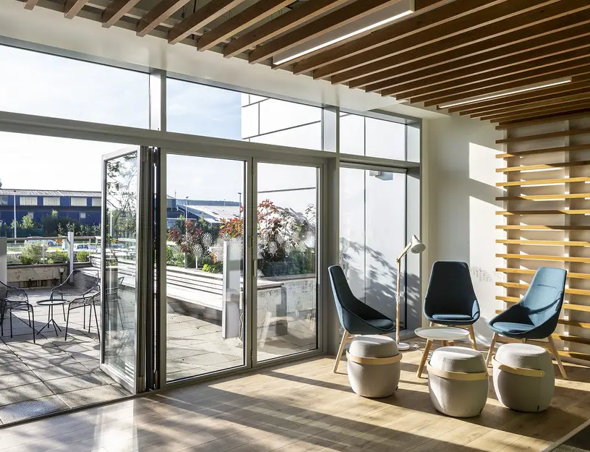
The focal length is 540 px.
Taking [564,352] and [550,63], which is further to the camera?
[564,352]

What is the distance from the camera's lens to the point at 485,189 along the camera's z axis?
20.6 feet

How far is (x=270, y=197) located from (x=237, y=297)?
106cm

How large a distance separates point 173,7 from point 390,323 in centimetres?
347

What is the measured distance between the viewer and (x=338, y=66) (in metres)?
3.96

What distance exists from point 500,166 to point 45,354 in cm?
541

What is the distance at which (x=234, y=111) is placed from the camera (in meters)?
5.12

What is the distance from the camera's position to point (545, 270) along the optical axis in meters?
5.33

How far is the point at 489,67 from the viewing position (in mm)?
3866

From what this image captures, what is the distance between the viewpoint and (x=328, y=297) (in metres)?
5.89

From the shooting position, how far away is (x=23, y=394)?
4.56 meters

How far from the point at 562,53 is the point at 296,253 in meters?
3.14

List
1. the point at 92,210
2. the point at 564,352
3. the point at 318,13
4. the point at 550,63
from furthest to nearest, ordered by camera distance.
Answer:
the point at 92,210 > the point at 564,352 > the point at 550,63 > the point at 318,13

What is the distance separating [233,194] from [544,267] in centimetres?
318

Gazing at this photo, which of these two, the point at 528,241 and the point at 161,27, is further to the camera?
the point at 528,241

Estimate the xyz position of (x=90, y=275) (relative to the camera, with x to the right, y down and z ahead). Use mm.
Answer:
(-2583, 627, 6881)

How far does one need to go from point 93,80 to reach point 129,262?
1536 mm

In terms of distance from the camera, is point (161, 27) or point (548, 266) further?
point (548, 266)

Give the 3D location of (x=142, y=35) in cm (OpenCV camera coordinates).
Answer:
(-96, -120, 337)

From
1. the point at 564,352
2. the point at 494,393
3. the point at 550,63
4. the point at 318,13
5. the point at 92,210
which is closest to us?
the point at 318,13

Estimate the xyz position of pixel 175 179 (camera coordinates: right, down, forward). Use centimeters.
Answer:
(-105, -41, 477)

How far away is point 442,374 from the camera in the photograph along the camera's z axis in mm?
4002

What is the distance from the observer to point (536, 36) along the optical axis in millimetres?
3194
